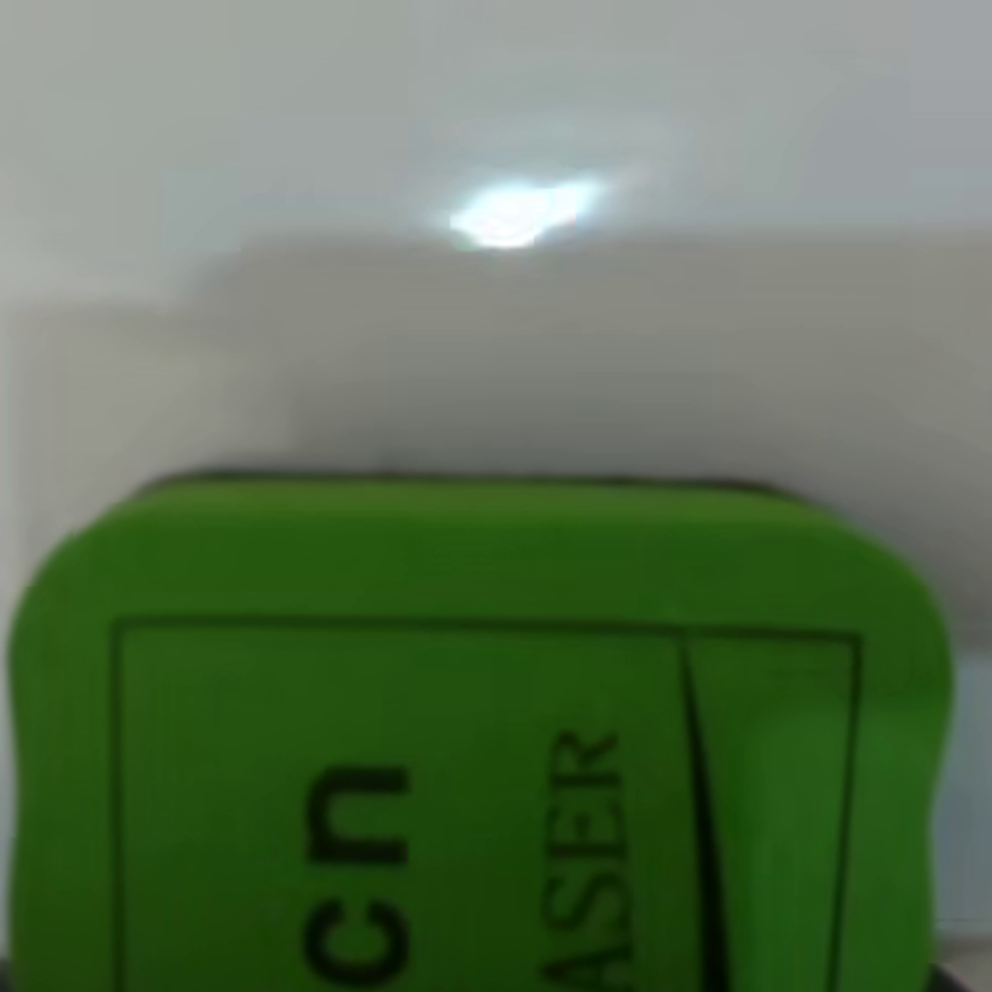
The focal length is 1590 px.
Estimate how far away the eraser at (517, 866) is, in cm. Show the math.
True size ≈ 5.5 cm
Endpoints: (11, 866), (927, 866)
Apparent size = 927 - 11 = 916 px
Depth = focal length · true size / apparent size = 1590 · 5.5 / 916 = 9.5 cm
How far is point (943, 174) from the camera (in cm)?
11.9
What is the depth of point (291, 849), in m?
0.096
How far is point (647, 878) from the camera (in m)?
0.096
